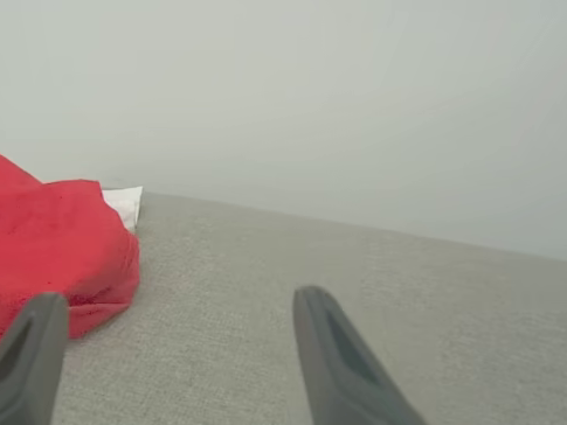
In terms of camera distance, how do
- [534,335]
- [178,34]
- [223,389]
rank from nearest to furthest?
1. [223,389]
2. [534,335]
3. [178,34]

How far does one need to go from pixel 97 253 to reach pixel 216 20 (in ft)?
1.435

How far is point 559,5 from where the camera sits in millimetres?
610

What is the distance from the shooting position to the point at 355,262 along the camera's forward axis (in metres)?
0.444

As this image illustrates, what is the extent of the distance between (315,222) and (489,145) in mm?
257

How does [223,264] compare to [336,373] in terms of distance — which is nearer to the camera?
[336,373]

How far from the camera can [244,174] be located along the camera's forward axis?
0.735m

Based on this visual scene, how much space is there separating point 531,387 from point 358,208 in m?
0.413

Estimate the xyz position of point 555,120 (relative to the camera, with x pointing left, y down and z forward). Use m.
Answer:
(-0.282, -0.095, 0.646)

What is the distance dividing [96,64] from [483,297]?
1.784 feet

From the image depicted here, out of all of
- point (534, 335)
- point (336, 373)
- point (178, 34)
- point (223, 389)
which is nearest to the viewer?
point (336, 373)

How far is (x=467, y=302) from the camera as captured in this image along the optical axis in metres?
0.402

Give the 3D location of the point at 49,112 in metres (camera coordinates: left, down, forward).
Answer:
(0.318, -0.138, 0.760)

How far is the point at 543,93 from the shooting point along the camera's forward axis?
2.096ft

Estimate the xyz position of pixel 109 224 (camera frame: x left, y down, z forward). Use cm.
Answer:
(10.2, 0.7, 32.7)

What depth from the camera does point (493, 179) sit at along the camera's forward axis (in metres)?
0.678

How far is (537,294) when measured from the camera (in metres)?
0.430

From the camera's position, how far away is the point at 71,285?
0.964 feet

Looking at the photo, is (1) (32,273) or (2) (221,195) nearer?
(1) (32,273)

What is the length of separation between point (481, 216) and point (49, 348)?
0.664 metres

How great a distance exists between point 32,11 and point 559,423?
71.6 centimetres

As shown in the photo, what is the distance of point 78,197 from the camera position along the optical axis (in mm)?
333
